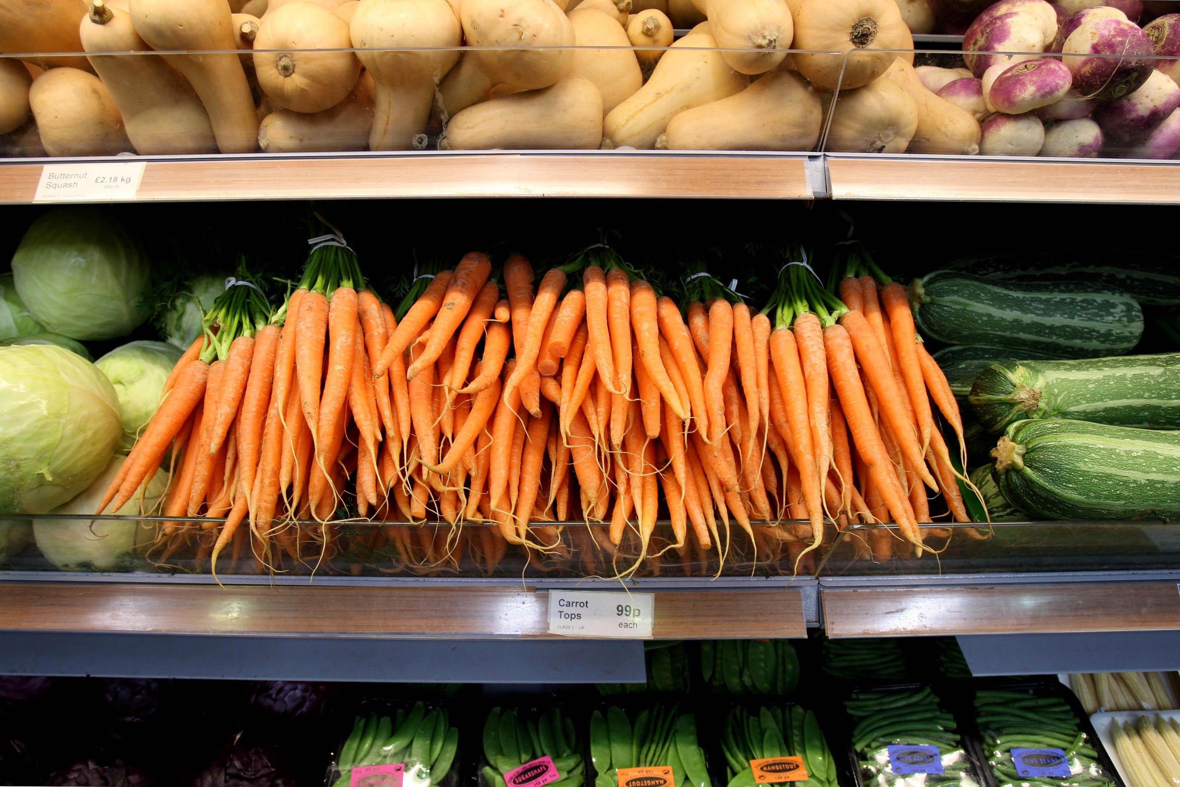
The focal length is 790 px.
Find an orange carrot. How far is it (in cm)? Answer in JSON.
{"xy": [453, 307], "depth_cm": 72.1}
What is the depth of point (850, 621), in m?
0.66
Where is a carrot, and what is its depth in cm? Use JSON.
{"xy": [864, 425], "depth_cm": 70.7}
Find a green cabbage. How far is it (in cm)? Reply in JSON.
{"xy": [81, 275], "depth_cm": 81.3}
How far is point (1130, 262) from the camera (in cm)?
86.1
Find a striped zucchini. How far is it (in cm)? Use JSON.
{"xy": [1026, 315], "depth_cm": 82.3}
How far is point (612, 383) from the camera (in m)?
0.70
